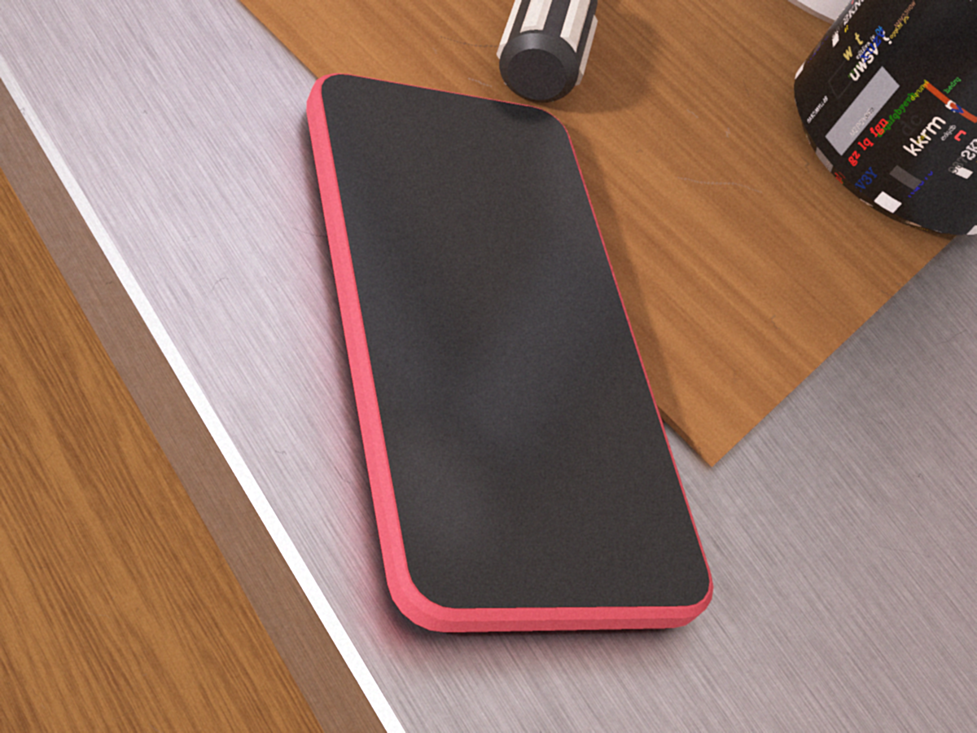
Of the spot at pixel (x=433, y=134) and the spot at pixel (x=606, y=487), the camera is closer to the spot at pixel (x=606, y=487).
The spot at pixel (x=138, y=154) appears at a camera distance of 31.3 cm.
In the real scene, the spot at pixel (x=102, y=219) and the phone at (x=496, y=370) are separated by 9.6 cm, point to point.
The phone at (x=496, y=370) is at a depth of 30.3 cm.
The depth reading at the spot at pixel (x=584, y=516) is 28.8 cm.
